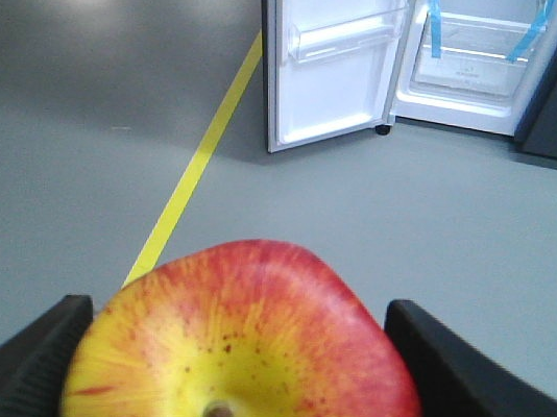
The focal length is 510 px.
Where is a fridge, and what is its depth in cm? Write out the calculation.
Location: (366, 50)
Edges: (264, 62), (551, 62)
Size in pixels = 551 − 264 = 287 px
Physical size ≈ 74.8 cm
Distance from the camera = focal length × physical size ÷ size in pixels = 510 × 74.8 ÷ 287 = 132.9 cm
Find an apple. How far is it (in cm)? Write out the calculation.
Location: (237, 361)
Edges: (74, 356), (400, 356)
Size in pixels = 400 − 74 = 326 px
Physical size ≈ 6.3 cm
Distance from the camera = focal length × physical size ÷ size in pixels = 510 × 6.3 ÷ 326 = 9.9 cm
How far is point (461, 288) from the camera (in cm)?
127.5
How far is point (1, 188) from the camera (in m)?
1.581
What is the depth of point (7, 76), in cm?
193.0
